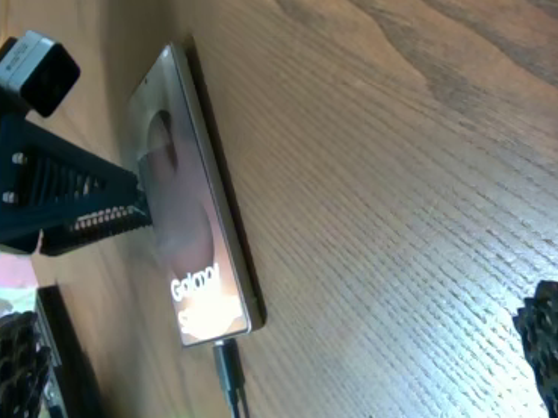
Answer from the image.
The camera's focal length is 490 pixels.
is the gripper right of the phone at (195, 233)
yes
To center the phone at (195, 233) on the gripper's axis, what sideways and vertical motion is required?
3.7 cm left; 7.3 cm down.
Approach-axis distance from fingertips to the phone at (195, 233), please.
15.1 cm forward.
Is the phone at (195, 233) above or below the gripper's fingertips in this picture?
Above.
